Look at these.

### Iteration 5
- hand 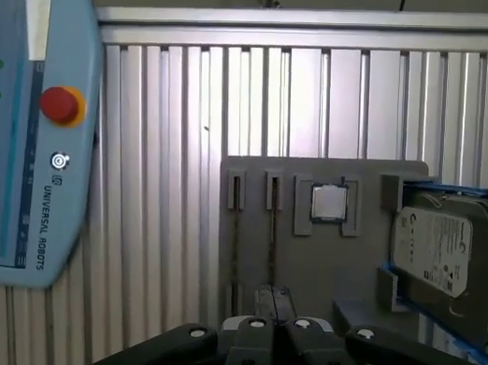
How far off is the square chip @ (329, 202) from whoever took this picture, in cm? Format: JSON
{"value_cm": 35.5}
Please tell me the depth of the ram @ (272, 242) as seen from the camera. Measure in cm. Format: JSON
{"value_cm": 36.4}
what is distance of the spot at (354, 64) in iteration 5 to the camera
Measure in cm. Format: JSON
{"value_cm": 36.9}

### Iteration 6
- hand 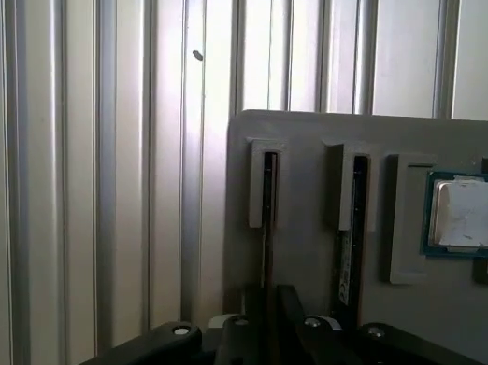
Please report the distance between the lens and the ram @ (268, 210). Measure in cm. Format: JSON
{"value_cm": 16.5}
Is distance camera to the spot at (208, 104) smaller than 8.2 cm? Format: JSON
{"value": false}
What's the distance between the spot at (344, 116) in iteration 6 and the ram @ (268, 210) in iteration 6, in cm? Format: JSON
{"value_cm": 5.5}

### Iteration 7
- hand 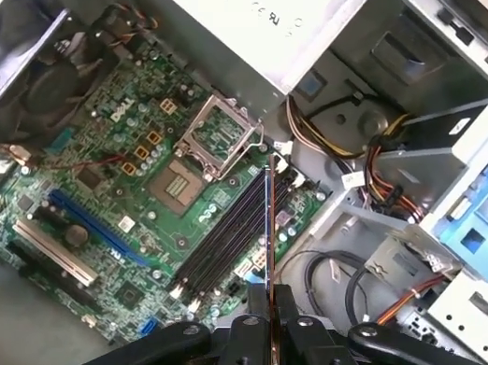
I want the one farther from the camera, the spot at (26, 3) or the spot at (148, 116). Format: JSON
{"value": "spot at (148, 116)"}
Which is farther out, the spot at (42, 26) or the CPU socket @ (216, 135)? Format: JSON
{"value": "CPU socket @ (216, 135)"}
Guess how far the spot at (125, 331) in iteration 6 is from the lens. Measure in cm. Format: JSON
{"value_cm": 17.5}
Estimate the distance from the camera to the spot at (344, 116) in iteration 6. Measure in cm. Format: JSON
{"value_cm": 16.7}
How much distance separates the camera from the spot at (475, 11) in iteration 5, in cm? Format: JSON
{"value_cm": 39.2}
